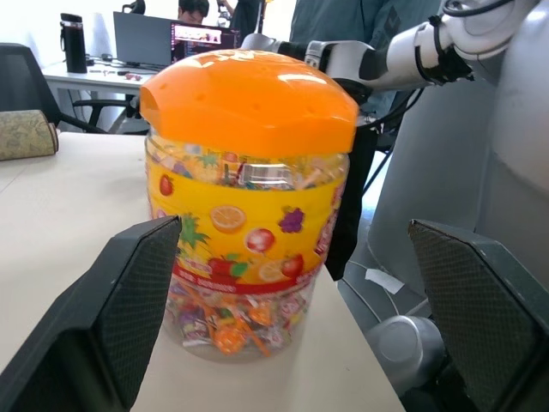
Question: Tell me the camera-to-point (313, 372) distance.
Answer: From the viewpoint of this photo, point (313, 372) is 25.9 centimeters away.

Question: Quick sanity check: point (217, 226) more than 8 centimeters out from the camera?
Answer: Yep

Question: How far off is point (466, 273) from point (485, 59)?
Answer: A string stretched from point (485, 59) to point (466, 273) would measure 32.1 centimeters.

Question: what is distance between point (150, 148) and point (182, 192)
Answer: distance from point (150, 148) to point (182, 192) is roughly 3.2 centimeters

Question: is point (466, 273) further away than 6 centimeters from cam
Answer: Yep

